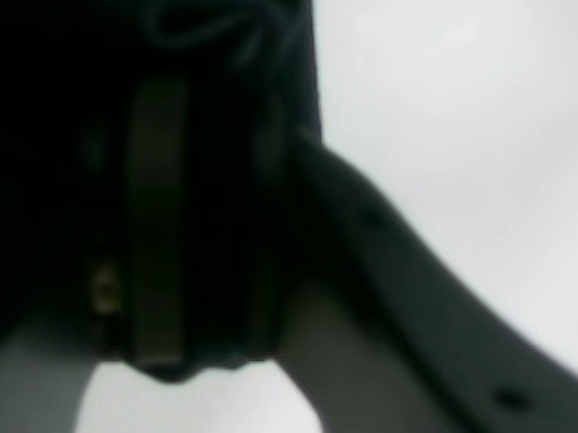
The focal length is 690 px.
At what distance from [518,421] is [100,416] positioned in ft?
0.371

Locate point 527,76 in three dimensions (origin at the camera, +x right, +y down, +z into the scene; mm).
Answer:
(47, -29, 144)

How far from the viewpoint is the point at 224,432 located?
16.0 centimetres

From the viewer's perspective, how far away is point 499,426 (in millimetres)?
58

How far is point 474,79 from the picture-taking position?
142 mm

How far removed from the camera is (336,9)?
130 millimetres

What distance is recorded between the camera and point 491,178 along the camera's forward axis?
0.152 meters

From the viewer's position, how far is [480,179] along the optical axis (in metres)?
0.151

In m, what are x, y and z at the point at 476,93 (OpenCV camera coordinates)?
(0.037, -0.025, 0.143)

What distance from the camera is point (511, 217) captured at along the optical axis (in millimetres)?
157

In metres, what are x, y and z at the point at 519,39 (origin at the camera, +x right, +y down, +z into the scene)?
(0.045, -0.035, 0.141)

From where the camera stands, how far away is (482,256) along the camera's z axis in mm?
159

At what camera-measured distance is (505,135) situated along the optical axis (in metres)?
0.149
